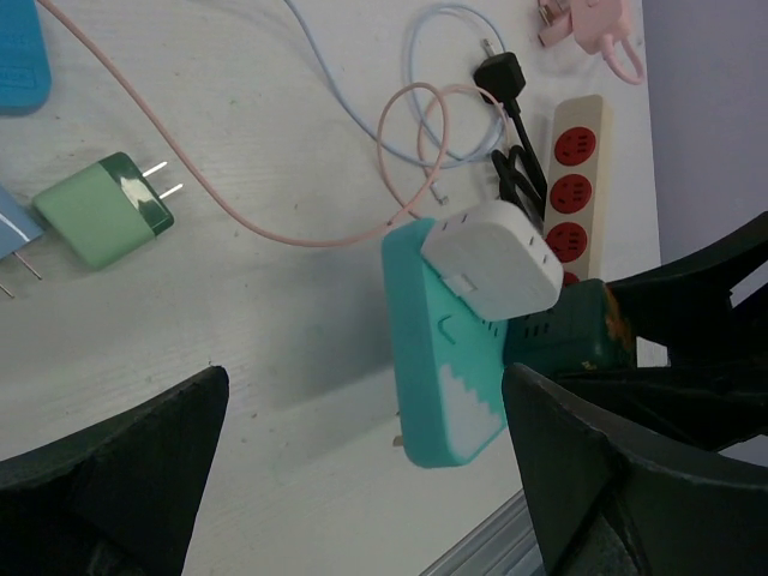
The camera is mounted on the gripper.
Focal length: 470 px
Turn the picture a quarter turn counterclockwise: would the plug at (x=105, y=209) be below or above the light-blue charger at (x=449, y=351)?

Below.

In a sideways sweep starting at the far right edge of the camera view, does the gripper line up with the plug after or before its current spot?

After.

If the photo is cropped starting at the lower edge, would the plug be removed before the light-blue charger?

No.

